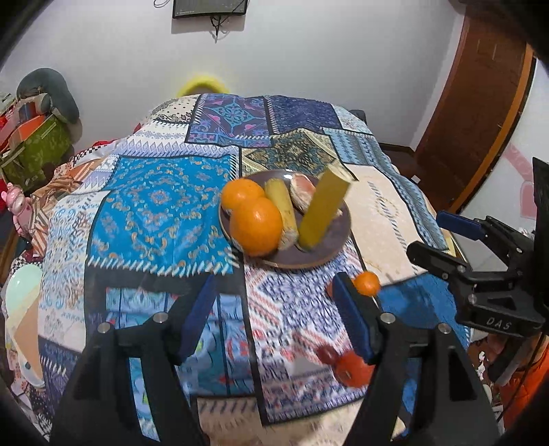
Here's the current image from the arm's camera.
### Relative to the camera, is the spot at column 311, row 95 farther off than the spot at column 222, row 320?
Yes.

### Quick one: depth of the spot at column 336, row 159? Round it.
46 cm.

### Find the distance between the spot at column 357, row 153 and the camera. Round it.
49 cm.

